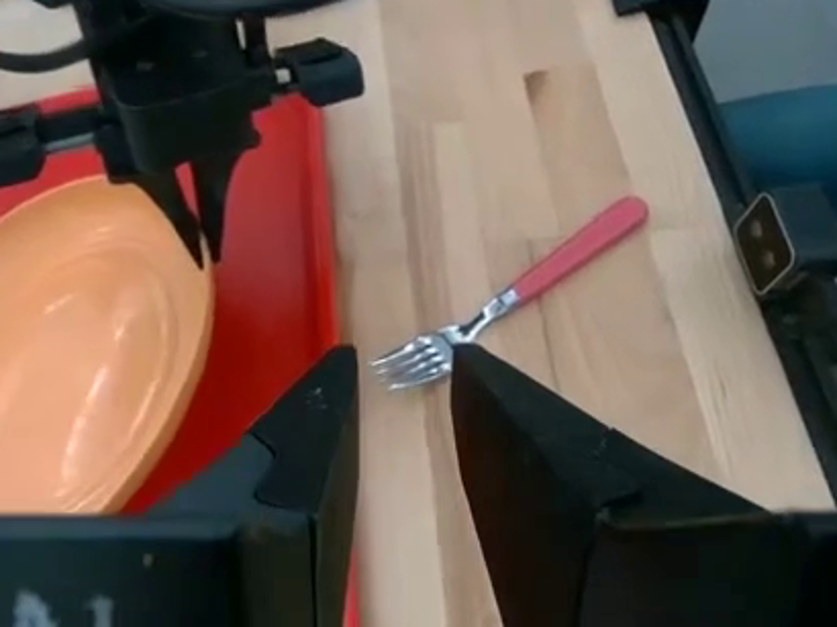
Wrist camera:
**Nearer to the end effector: the plate near (33, 380) or the handle near (613, 225)?**
The handle

**Is the tray near (278, 321) inside 50 cm of the manipulator's finger tips?**
Yes

